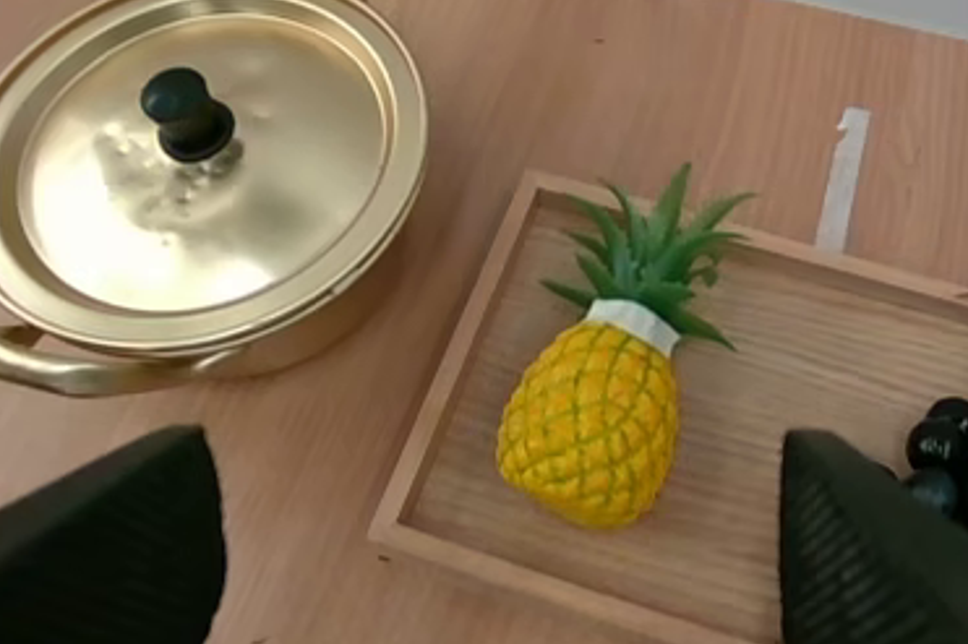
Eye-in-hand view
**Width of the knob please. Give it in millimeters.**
For the knob, the width is 33 millimeters.

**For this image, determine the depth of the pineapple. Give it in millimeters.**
From where the picture was taken, the pineapple is about 320 millimeters away.

